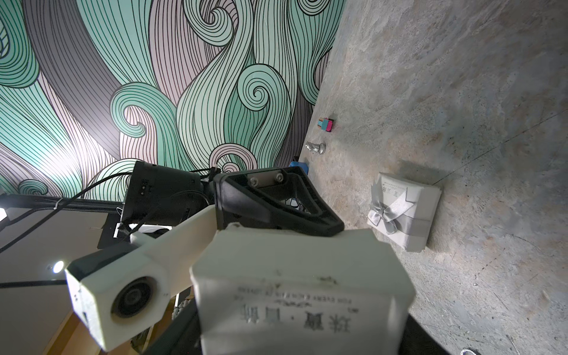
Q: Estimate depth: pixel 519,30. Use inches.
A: ~7.3 inches
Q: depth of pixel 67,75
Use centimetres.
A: ~54.0 centimetres
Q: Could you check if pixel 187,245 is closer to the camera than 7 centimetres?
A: No
